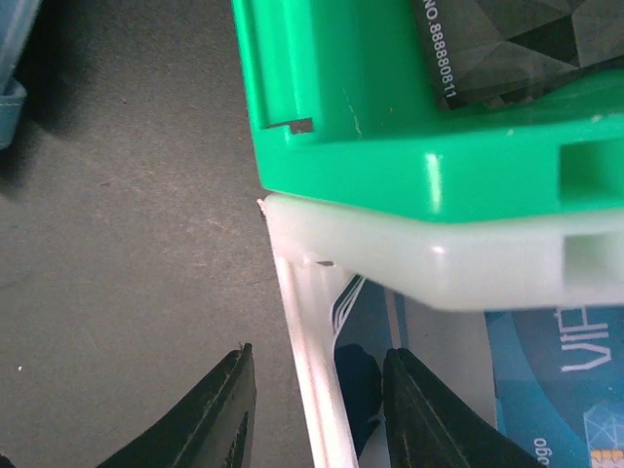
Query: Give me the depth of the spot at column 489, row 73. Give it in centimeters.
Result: approx. 10.1 cm
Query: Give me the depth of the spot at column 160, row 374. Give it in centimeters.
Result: approx. 17.1 cm
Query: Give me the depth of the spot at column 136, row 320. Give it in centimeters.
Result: approx. 16.5 cm
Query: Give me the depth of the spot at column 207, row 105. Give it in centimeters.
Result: approx. 13.1 cm
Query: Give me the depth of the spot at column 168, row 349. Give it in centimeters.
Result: approx. 16.6 cm
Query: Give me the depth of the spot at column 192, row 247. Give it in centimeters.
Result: approx. 14.8 cm
